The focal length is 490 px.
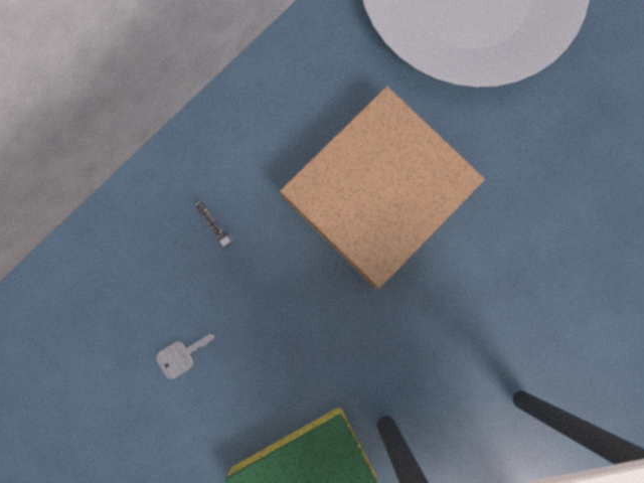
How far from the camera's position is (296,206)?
0.400 meters

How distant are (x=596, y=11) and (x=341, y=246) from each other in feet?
1.110

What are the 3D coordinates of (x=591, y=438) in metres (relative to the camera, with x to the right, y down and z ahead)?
(0.166, 0.121, 0.293)

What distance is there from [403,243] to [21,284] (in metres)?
0.327

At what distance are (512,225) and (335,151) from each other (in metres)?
0.174

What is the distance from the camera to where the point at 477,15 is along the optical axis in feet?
1.480

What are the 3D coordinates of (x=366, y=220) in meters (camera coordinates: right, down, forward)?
(0.037, -0.017, 0.398)

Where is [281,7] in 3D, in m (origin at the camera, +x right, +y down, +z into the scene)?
(-0.090, -0.519, 1.086)

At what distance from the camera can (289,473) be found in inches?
15.14

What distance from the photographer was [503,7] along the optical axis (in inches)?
17.79

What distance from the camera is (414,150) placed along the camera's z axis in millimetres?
404

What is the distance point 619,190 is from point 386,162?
0.223 meters

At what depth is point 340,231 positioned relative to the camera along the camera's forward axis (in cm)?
39.7

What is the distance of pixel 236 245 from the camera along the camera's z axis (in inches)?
17.05

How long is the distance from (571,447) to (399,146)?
298 mm

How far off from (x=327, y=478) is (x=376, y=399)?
74mm

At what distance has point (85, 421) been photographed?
1.371ft

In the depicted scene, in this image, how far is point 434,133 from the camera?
0.406 meters
